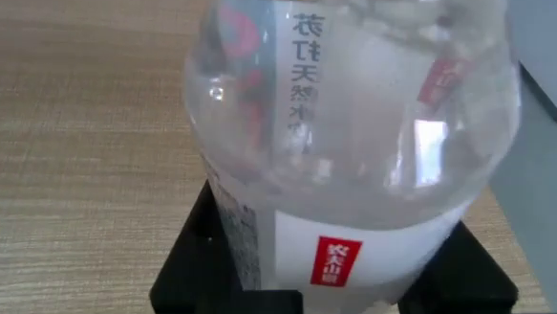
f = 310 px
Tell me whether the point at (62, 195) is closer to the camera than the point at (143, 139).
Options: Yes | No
Yes
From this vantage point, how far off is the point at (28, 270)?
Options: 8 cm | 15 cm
15 cm
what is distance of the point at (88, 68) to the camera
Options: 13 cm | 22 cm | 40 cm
22 cm
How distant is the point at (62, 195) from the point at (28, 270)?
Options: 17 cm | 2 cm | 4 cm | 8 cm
4 cm
